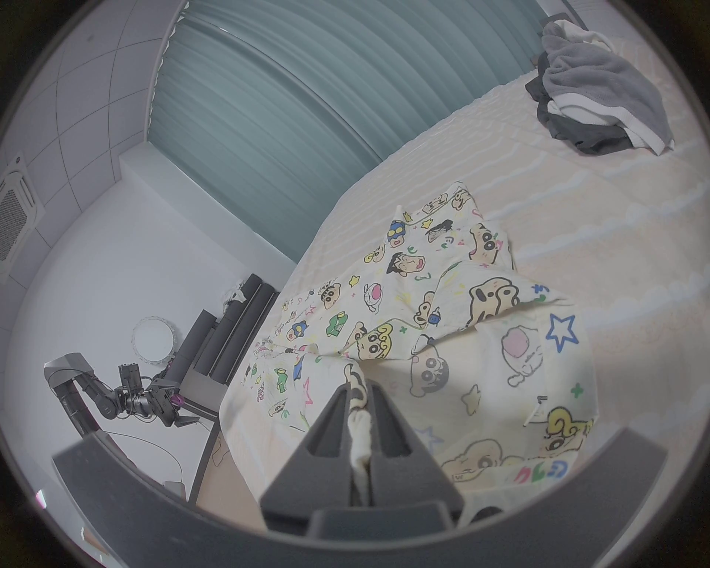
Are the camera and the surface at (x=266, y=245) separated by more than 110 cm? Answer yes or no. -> Yes.
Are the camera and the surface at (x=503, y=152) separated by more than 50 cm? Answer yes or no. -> No.
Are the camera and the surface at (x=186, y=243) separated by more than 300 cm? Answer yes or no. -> No.
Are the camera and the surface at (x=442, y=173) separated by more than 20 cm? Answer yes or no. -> Yes.
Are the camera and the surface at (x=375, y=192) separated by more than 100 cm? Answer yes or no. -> No.
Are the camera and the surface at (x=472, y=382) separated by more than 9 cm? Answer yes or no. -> Yes.
